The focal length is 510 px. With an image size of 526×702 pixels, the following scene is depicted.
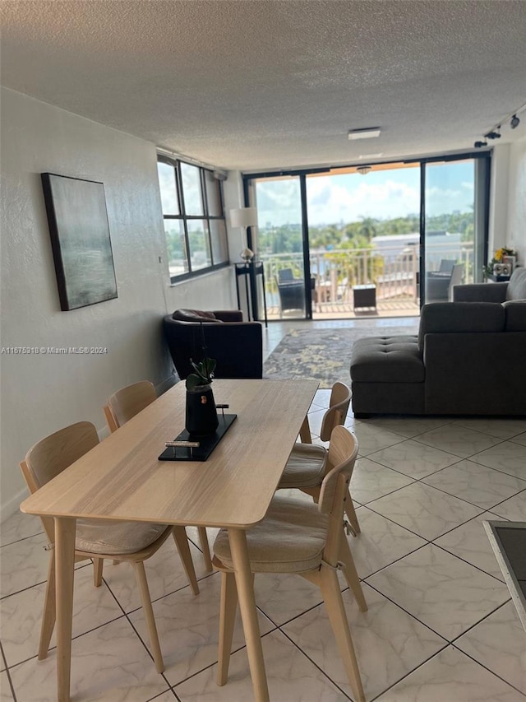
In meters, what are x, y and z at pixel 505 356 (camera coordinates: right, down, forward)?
(1.65, 0.04, 3.46)

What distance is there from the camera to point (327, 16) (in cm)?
216

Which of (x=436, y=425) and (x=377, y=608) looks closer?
(x=377, y=608)

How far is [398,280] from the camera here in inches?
321

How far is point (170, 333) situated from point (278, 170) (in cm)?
400

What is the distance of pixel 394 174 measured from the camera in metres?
7.74

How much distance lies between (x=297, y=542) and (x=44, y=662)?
1006mm

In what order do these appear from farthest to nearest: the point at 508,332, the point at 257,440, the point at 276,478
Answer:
the point at 508,332 > the point at 257,440 > the point at 276,478

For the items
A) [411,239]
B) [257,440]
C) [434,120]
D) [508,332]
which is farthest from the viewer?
[411,239]

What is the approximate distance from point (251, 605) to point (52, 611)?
79 centimetres

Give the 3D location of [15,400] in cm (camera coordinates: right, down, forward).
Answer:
(-139, 28, 283)

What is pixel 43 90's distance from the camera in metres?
2.89

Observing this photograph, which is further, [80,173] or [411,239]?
[411,239]

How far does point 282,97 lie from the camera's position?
3.41 m

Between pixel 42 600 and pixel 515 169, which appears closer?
pixel 42 600

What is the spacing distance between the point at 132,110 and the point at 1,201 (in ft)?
4.07

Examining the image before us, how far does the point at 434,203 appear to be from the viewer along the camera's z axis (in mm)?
7285

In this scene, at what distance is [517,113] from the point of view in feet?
14.7

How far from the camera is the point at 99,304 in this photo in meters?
3.71

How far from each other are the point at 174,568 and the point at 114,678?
22.9 inches

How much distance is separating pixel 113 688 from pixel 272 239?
22.5 feet

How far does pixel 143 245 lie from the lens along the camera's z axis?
4.54m

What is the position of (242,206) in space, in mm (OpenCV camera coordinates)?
(-303, -2165, 7621)
